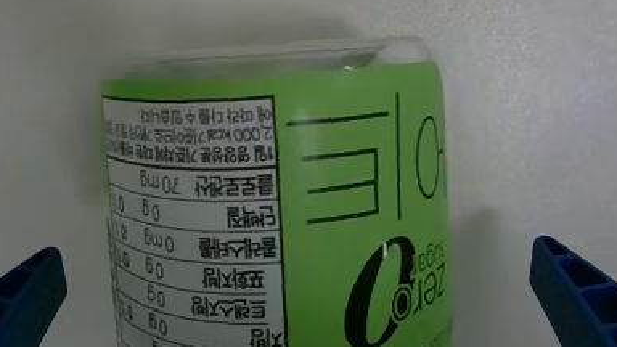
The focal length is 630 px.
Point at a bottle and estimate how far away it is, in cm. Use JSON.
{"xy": [283, 304], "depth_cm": 9.2}
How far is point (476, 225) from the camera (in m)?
0.151
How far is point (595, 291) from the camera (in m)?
0.116
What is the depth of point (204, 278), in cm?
9.3
